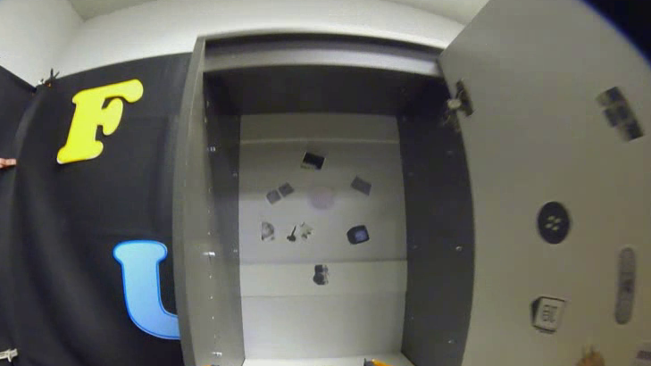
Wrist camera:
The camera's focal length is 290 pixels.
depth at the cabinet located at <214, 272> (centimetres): 35.7
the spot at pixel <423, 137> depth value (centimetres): 49.0
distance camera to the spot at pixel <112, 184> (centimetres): 57.5
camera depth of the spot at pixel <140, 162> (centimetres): 60.8
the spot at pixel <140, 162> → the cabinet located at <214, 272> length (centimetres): 43.7
